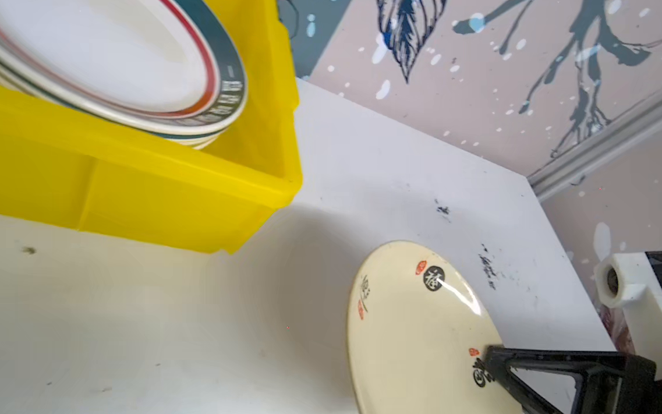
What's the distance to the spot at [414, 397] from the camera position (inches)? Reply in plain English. From the viewpoint of this photo, the spot at [414, 397] is 9.0 inches away.
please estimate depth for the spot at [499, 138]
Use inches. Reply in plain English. The spot at [499, 138] lies at roughly 28.5 inches from the camera.
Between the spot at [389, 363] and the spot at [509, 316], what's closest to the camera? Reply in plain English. For the spot at [389, 363] versus the spot at [509, 316], closer to the camera is the spot at [389, 363].
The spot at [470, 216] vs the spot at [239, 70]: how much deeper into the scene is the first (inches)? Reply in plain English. The front-to-back separation from the spot at [239, 70] back to the spot at [470, 216] is 10.6 inches.
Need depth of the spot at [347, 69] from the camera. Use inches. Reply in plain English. The distance from the camera to the spot at [347, 69] is 20.8 inches.
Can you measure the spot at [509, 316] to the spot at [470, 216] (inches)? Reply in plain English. The spot at [509, 316] and the spot at [470, 216] sit about 5.5 inches from each other.
